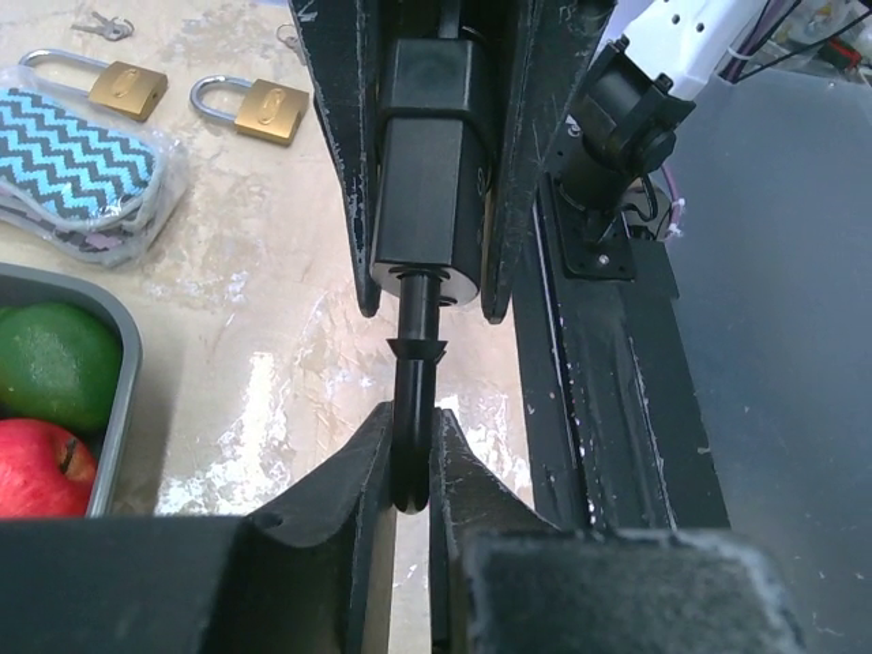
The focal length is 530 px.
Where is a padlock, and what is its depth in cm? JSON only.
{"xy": [274, 108], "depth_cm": 48.8}
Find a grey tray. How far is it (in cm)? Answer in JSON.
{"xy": [25, 286], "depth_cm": 31.5}
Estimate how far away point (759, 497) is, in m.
0.410
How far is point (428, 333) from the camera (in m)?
0.111
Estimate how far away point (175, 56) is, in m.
0.513
